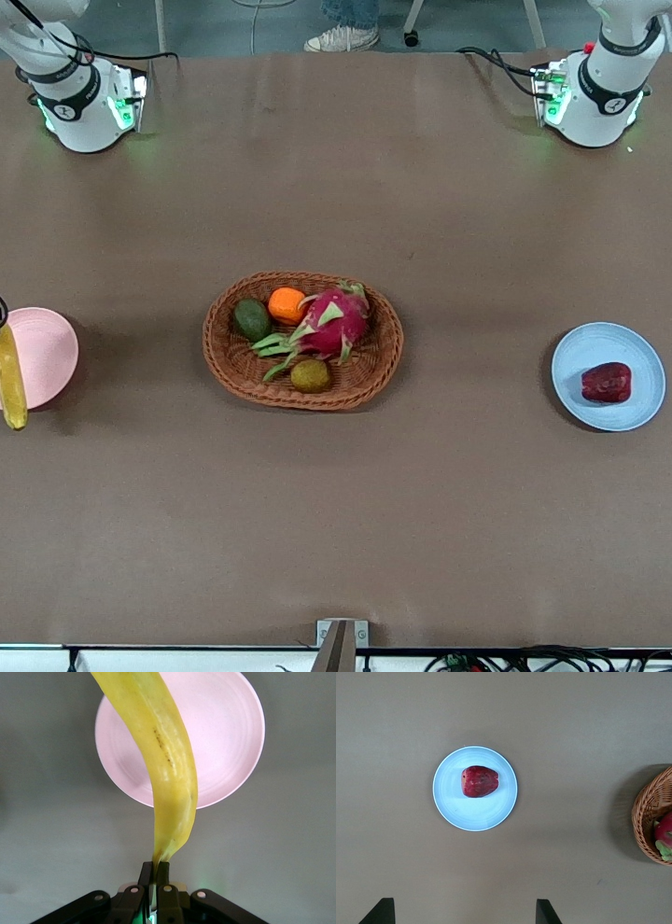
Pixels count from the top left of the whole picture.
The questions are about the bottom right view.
1. what's the side-to-side gap from the fingers to the blue plate seen at <453, 808>
In m, please.
left by 0.056
2. Would the hand remain short of the apple seen at <478, 781> following a 0.19m forward move along its axis?
Yes.
3. Tell me how much farther the gripper must advance to line up with the blue plate seen at <453, 808>. In m, please. Leave out the unit.
0.435
4. Compute the x-y correction (end-effector frame, no approach) needed to point the gripper at the apple seen at <478, 781>. In m, please.
right by 0.006 and up by 0.119
